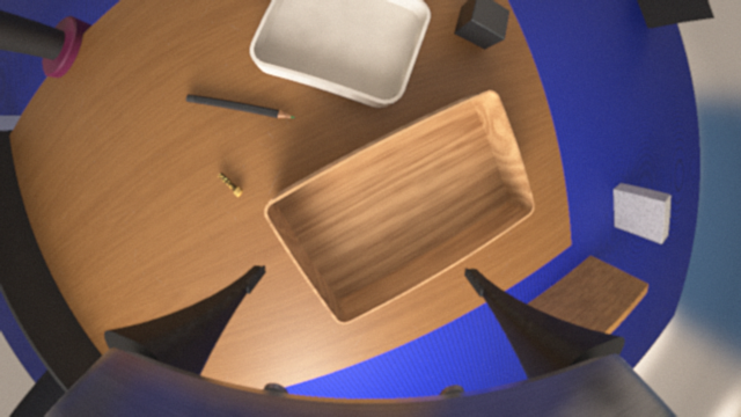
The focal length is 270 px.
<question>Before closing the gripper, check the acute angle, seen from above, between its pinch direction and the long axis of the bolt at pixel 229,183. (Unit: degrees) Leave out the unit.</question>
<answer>44</answer>
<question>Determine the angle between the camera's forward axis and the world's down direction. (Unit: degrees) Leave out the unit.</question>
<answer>16</answer>
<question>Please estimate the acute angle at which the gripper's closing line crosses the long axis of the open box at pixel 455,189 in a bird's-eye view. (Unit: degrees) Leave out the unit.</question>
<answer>28</answer>
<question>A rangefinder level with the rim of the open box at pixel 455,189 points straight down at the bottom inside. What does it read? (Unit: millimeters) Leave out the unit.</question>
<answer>47</answer>
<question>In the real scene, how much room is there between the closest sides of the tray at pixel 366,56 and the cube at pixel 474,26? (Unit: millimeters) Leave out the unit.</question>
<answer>38</answer>
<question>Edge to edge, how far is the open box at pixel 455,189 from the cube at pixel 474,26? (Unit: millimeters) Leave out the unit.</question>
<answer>67</answer>
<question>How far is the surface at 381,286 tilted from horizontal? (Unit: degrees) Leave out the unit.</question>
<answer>90</answer>
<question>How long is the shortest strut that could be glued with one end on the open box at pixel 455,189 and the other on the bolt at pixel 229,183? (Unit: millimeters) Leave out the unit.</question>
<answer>33</answer>
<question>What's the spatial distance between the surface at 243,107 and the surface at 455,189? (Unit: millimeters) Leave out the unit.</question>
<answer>234</answer>
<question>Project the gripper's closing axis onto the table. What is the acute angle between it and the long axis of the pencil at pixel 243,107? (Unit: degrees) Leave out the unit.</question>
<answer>14</answer>
